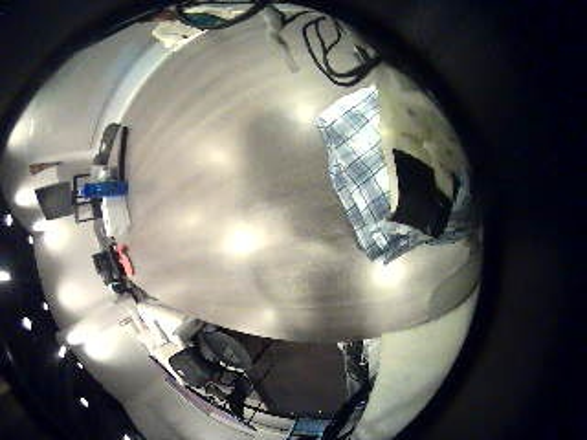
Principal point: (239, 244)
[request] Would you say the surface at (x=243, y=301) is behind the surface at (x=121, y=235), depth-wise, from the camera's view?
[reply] no
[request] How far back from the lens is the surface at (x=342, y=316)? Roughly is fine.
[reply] 20 cm
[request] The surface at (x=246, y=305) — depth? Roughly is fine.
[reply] 30 cm
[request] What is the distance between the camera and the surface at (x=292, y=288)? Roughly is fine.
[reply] 24 cm
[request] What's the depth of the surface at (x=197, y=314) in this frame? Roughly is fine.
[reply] 42 cm
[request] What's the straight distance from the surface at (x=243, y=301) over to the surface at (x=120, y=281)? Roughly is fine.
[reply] 445 cm
